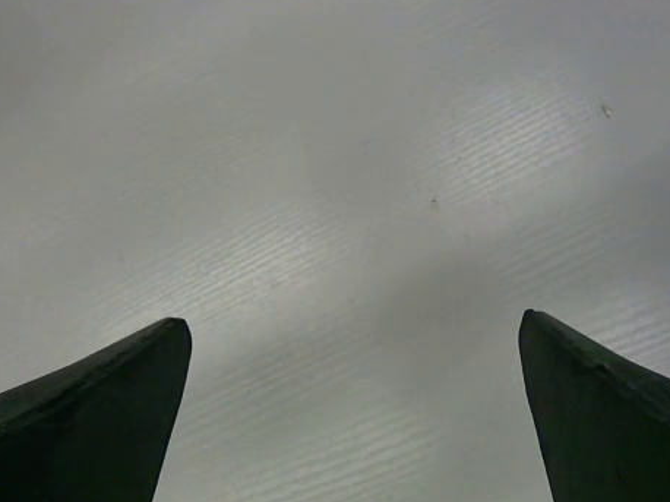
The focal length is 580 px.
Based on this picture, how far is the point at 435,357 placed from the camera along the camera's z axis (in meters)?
0.280

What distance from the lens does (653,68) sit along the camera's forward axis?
258 mm

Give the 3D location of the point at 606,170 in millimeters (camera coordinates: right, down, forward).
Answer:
(127, -38, 263)

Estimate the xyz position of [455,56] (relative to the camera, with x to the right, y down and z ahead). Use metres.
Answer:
(0.058, -0.094, 0.275)

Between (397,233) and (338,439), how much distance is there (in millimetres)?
108

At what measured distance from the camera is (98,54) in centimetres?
31.1

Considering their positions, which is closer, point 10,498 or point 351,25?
point 10,498

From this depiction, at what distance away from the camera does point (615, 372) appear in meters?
0.096

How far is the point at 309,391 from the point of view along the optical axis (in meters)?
0.293

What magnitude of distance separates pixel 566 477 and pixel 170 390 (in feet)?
0.293

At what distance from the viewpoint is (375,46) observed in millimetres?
283

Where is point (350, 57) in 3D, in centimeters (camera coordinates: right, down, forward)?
(0.8, -9.5, 28.5)

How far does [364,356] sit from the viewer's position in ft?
0.942

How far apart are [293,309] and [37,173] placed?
158 millimetres

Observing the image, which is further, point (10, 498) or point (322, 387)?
point (322, 387)

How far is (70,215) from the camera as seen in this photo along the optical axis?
31.7 centimetres

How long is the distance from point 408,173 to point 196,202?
0.360ft

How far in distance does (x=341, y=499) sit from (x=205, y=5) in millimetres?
261

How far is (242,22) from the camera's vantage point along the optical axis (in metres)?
0.296

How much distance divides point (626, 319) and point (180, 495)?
0.797 feet

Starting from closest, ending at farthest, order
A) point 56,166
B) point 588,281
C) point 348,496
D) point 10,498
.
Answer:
1. point 10,498
2. point 588,281
3. point 348,496
4. point 56,166

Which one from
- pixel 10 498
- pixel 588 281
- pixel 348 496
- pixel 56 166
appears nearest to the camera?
pixel 10 498
